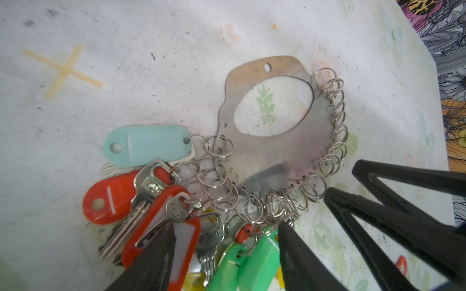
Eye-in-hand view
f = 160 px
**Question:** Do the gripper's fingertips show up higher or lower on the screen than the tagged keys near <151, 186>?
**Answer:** lower

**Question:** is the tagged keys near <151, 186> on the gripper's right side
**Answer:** no

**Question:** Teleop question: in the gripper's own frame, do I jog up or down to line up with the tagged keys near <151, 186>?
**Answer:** up

